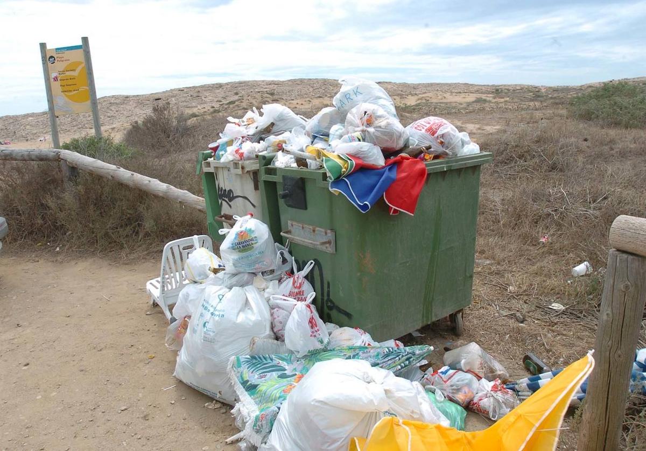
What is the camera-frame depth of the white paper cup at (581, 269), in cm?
415.2
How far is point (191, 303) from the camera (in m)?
3.352
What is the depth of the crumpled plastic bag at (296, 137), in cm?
330.7
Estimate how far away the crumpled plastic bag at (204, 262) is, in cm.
360.4
